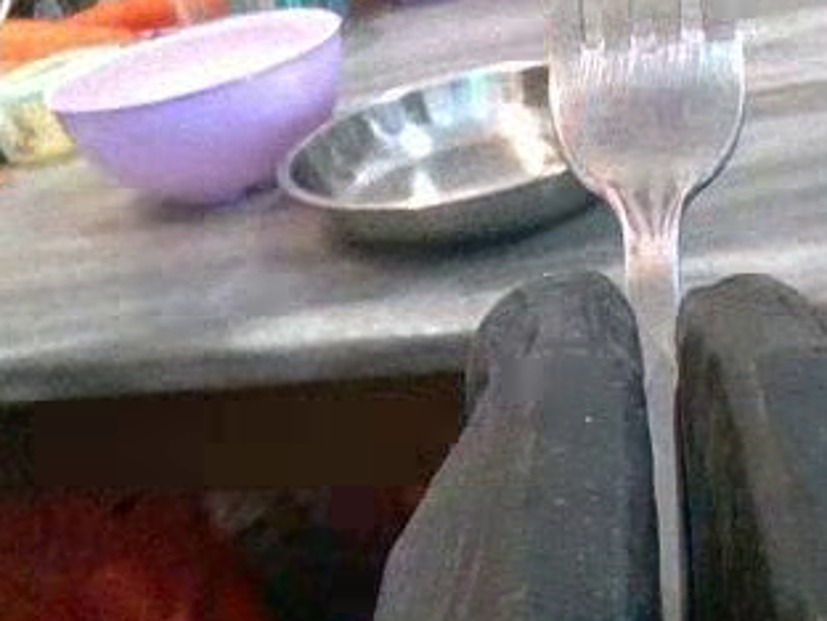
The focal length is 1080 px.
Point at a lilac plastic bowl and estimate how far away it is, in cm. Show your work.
Location: (192, 115)
Endpoints: (88, 153), (337, 70)
Apparent size = √((337 - 88)² + (153 - 70)²) = 262 px
Real size ≈ 11.4 cm
Depth = focal length · real size / apparent size = 1080 · 11.4 / 262 = 47.0 cm
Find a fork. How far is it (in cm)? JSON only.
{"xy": [645, 94], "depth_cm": 12.6}
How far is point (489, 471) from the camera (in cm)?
6.8
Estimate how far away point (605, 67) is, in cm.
12.8
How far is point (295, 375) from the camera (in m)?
0.364
